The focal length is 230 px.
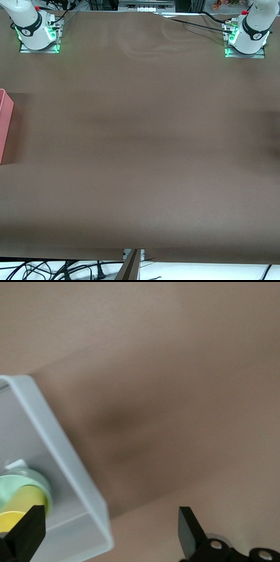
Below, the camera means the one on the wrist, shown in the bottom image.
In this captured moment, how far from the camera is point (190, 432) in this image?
1.436ft

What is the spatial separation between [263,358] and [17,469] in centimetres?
49.1

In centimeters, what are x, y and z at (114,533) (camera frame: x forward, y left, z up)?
(48.7, 5.7, -24.4)

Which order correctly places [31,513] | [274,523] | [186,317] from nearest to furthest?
[31,513], [186,317], [274,523]

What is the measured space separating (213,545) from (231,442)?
384 millimetres

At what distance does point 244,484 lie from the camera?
0.495 m

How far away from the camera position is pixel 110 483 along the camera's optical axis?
0.449m

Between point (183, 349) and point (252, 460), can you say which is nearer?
point (183, 349)

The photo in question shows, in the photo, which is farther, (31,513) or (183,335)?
(183,335)

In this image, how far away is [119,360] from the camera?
375 millimetres

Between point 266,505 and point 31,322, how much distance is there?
0.597 metres

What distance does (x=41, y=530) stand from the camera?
140 mm

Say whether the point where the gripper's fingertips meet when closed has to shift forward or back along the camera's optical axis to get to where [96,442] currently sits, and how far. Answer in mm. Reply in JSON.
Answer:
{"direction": "forward", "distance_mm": 254}

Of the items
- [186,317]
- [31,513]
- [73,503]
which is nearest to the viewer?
[31,513]

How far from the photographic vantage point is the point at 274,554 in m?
0.096

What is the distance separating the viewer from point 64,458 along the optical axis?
33.9cm

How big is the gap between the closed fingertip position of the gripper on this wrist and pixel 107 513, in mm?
311

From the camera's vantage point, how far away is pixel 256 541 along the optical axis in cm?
55.3

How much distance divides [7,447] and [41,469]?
0.074 m

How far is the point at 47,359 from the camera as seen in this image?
1.171 ft

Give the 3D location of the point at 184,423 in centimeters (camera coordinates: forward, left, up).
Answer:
(43.0, -8.3, -0.3)

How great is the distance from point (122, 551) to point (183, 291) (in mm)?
532

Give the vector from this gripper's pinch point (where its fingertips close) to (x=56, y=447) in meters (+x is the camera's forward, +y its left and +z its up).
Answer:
(0.159, 0.102, 0.027)

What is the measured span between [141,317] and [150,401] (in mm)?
137

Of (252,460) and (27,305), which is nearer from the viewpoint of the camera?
(27,305)

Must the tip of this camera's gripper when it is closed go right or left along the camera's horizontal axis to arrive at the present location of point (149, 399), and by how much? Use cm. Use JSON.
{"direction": "right", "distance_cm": 3.5}

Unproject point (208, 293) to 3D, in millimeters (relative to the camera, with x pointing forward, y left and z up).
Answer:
(363, -108, 203)
